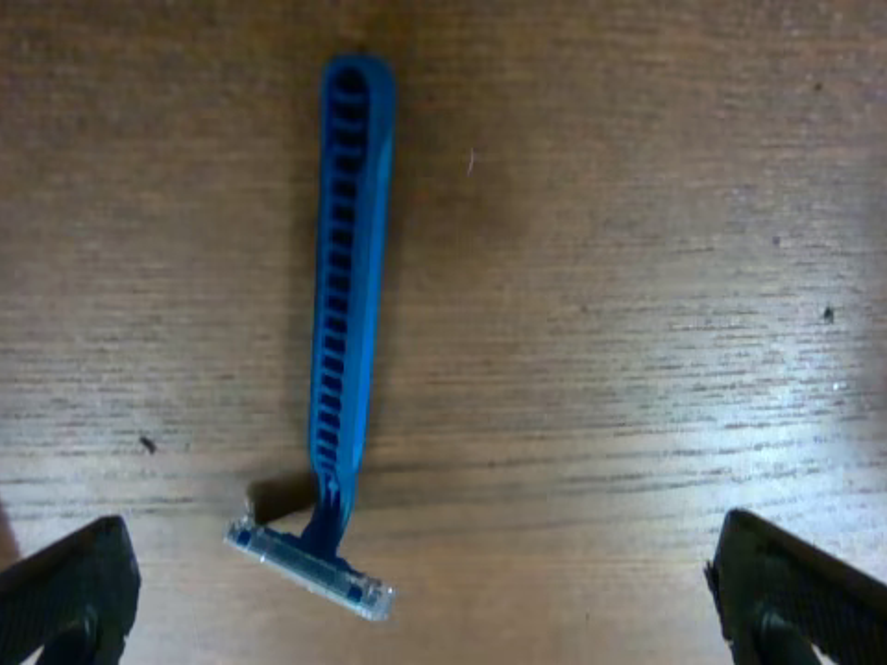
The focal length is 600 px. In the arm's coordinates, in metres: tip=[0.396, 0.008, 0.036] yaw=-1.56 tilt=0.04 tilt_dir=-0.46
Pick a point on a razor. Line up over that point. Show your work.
Razor: pixel (357, 80)
Going straight down, the gripper lands at: (423, 401)
Error right in the picture: about -0.011 m
Error up in the picture: about 0.068 m
Picture right, in the arm's axes = (cos(yaw), sin(yaw)) = (cos(-1.56), sin(-1.56)) = (0.011, -1.000)
Picture up, in the arm's axes = (-sin(yaw), cos(yaw)) = (1.000, 0.011)
Move = error right * picture right + error up * picture up = -0.011 * (0.011, -1.000) + 0.068 * (1.000, 0.011) = (0.068, 0.012) m
Goal = tip + move = (0.396, 0.008) + (0.068, 0.012) = (0.464, 0.020) m
Distance to move = sqrt(0.068^2 + 0.012^2) = 0.069 m
Lined up to begin with (within 0.02 m)? 0.069 >= 0.02, so no
